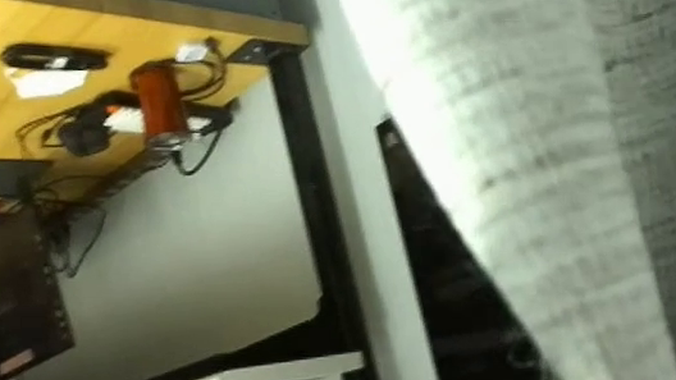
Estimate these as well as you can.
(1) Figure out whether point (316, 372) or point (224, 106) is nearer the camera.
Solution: point (316, 372)
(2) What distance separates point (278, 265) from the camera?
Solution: about 209 centimetres
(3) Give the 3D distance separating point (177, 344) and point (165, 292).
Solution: about 14 centimetres
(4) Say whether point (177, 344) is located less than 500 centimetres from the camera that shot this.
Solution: yes
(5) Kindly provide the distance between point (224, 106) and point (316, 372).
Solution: about 70 centimetres
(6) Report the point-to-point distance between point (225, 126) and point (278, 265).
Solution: about 37 centimetres
